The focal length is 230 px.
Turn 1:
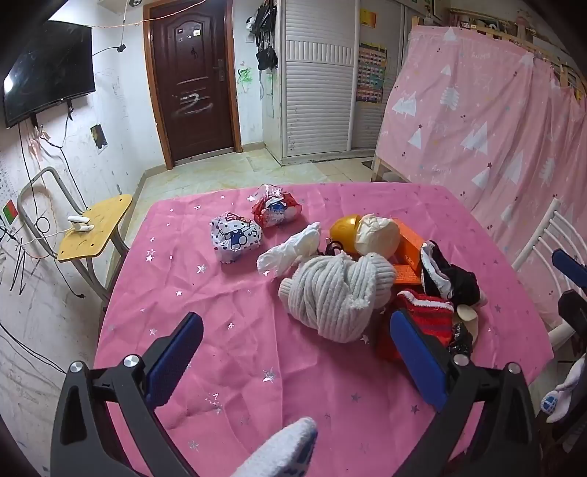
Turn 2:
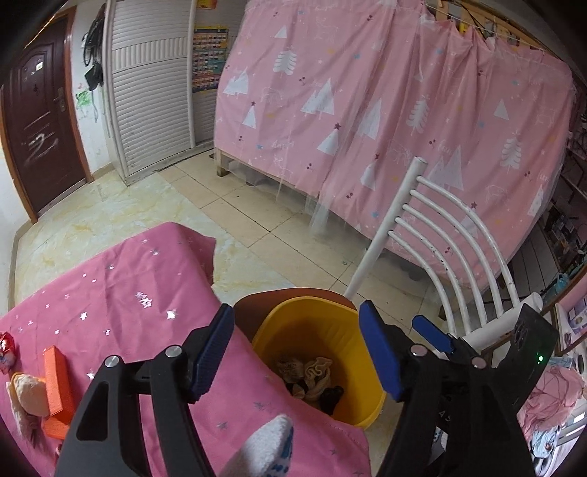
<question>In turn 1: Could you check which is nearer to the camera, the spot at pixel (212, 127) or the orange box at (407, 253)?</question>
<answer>the orange box at (407, 253)</answer>
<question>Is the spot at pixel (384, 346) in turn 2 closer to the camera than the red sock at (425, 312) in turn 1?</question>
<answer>yep</answer>
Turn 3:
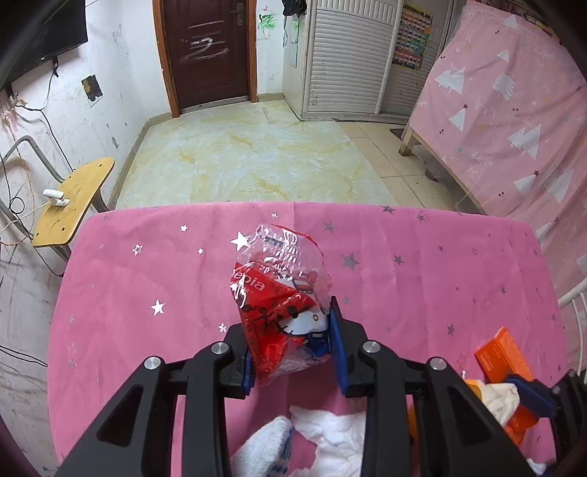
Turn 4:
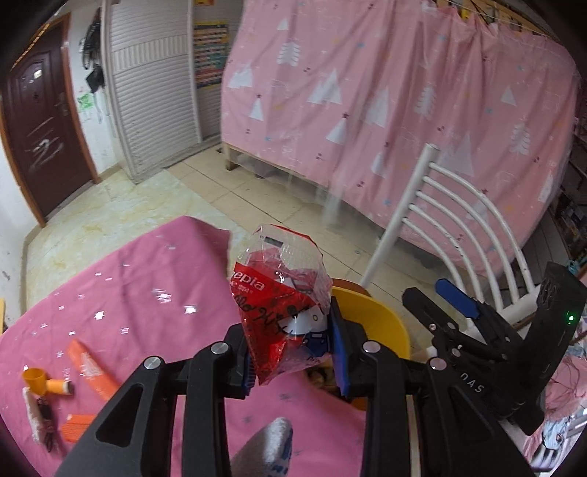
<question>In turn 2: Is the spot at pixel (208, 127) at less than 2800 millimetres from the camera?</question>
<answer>yep</answer>
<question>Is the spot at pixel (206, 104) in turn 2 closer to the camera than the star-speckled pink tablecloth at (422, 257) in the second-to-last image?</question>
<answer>nope</answer>
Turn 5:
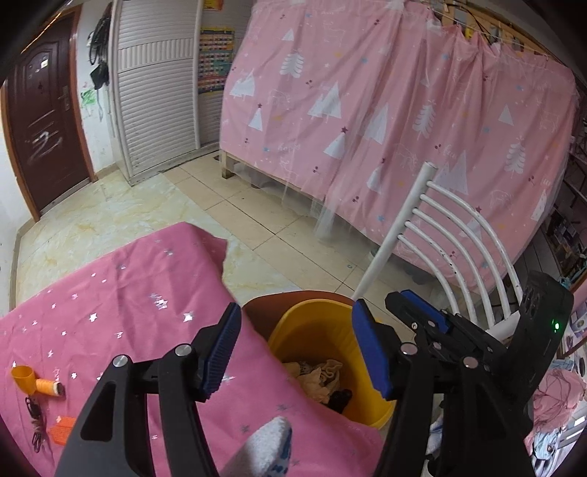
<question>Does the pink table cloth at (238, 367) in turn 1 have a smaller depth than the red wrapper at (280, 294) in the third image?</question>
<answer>nope</answer>
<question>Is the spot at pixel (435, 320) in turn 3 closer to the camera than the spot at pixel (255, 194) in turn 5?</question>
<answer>yep</answer>
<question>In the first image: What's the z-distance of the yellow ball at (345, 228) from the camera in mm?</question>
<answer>225 millimetres</answer>
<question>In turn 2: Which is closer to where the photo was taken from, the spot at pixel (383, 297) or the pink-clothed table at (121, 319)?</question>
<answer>the pink-clothed table at (121, 319)</answer>
